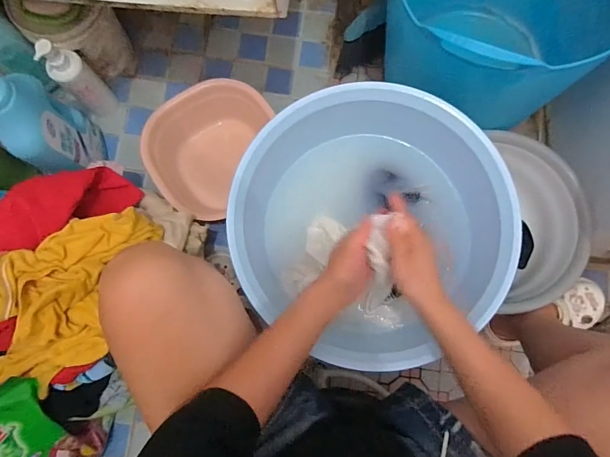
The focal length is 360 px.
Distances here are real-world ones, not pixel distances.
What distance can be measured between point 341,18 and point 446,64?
15.66 inches

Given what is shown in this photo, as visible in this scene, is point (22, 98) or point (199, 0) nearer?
point (199, 0)

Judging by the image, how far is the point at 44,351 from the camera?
0.536 meters

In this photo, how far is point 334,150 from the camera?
0.609 m

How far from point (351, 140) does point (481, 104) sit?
285 millimetres

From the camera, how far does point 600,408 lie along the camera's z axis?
0.351 m

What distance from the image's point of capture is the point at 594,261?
821mm

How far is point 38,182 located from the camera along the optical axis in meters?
0.605

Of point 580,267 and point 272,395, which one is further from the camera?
point 580,267

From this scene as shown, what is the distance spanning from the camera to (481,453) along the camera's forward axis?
40.5 centimetres

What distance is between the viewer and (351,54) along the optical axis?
866 millimetres

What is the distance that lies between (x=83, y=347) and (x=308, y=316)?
36.1cm

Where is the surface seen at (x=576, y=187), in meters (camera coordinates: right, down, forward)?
(0.519, -0.077, 0.696)

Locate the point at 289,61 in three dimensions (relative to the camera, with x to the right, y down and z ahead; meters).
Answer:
(-0.038, -0.406, 0.899)

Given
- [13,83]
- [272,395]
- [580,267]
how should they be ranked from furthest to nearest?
[580,267] → [13,83] → [272,395]

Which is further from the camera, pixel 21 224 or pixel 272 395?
pixel 21 224

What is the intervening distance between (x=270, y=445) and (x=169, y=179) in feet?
1.890

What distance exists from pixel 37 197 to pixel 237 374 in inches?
18.39

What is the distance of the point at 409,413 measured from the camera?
1.610 feet

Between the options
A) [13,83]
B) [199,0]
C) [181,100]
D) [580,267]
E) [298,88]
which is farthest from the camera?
[298,88]

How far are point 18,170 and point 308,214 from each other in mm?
588

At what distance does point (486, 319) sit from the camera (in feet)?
1.561

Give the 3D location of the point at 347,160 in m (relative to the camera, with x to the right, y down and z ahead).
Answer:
(0.070, -0.113, 0.610)
